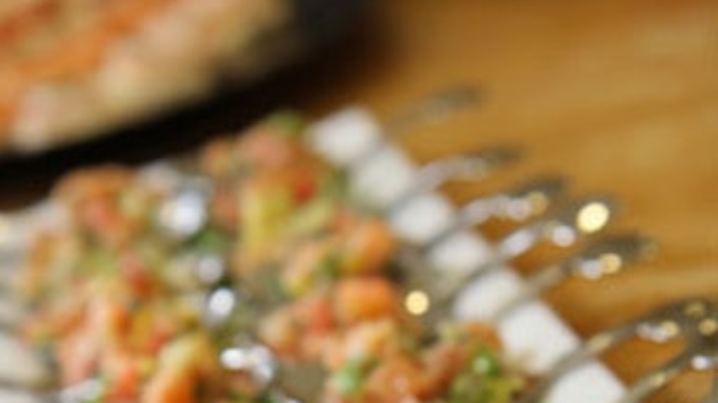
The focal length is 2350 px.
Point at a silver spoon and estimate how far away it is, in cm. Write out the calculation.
Position in the image: (522, 243)
Opposite edges: (427, 292), (613, 201)
Span in pixels = sqrt((613 - 427)**2 + (292 - 201)**2) = 207 px
Real span ~ 6.0 cm
Depth = focal length * real span / span in pixels = 2350 * 6.0 / 207 = 68.1 cm
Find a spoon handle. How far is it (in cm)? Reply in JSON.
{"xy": [609, 340], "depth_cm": 60.8}
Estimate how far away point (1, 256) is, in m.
0.80
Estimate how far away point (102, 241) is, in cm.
76.3
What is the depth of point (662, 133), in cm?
78.4
